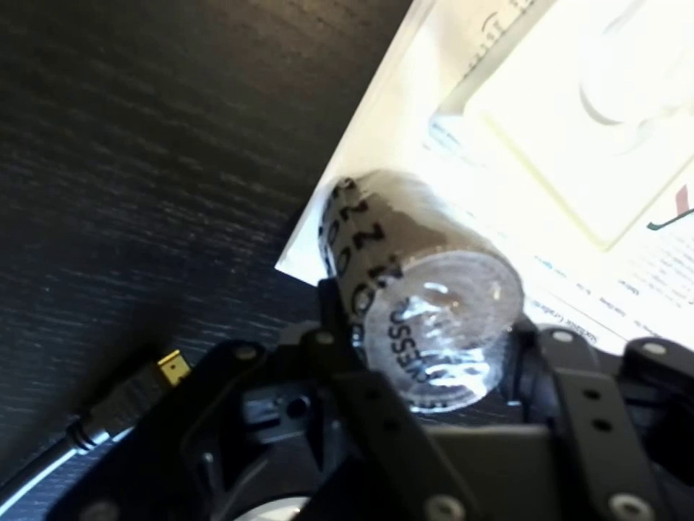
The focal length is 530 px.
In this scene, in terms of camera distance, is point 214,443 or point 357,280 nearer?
point 214,443

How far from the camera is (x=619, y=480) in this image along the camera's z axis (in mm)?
77

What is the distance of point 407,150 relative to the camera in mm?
212

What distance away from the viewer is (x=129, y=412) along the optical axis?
7.52 inches

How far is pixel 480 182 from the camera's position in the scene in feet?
0.743

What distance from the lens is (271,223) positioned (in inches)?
7.98

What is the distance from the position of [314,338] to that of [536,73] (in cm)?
15.9

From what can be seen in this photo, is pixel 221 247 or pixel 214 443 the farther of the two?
pixel 221 247

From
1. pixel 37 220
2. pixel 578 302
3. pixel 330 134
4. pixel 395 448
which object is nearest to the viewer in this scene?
pixel 395 448

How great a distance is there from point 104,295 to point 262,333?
6.3cm

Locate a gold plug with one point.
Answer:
(175,367)

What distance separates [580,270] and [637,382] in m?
0.145

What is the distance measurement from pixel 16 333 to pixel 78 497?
13.2 centimetres

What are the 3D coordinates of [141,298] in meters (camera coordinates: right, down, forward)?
(-0.077, 0.014, 0.194)

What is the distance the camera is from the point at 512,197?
0.234 metres

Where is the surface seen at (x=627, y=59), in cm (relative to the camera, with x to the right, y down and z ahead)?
(11.9, -8.5, 23.4)

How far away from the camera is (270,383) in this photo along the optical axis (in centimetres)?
11.5

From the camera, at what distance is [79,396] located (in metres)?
0.197
